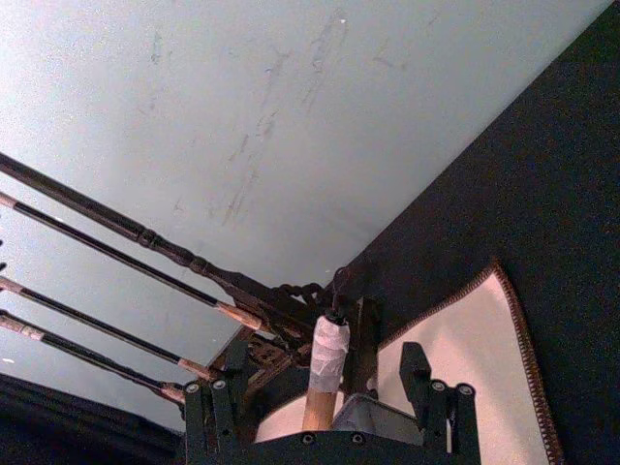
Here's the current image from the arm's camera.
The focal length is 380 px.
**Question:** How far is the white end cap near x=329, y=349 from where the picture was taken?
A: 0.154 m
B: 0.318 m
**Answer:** A

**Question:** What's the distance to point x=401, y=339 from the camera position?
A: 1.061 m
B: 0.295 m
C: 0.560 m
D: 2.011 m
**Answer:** B

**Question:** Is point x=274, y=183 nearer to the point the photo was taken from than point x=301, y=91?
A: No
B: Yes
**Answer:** A

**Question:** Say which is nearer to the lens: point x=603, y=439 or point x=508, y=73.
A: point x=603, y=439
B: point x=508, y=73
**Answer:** A

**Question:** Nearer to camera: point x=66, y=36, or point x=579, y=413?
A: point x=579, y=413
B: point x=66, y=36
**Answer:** A

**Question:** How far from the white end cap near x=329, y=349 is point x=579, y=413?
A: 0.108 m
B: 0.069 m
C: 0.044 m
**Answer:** A

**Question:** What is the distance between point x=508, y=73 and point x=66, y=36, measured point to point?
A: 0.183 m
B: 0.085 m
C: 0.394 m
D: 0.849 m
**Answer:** C

